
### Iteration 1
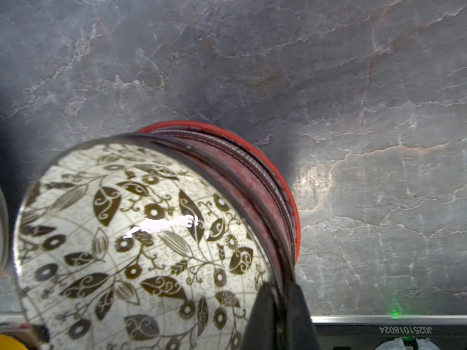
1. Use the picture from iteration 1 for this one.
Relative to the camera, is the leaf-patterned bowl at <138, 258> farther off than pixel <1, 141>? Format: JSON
{"estimate": false}

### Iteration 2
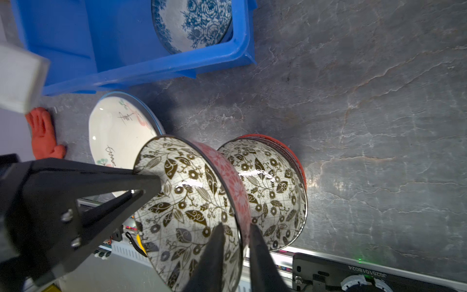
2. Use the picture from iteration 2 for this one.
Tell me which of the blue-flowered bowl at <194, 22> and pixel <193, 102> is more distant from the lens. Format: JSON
{"estimate": "pixel <193, 102>"}

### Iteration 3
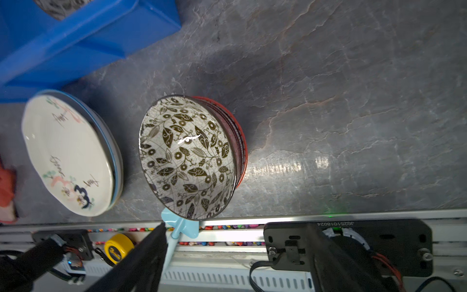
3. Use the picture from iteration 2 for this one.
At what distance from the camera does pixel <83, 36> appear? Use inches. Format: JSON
{"estimate_in": 12.6}
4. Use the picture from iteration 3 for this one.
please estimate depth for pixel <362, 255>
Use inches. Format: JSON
{"estimate_in": 8.6}
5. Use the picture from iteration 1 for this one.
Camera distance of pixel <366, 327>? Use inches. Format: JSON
{"estimate_in": 8.6}
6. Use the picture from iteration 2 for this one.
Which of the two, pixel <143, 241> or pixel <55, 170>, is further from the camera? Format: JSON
{"estimate": "pixel <143, 241>"}
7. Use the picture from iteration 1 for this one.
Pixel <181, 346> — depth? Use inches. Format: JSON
{"estimate_in": 5.9}
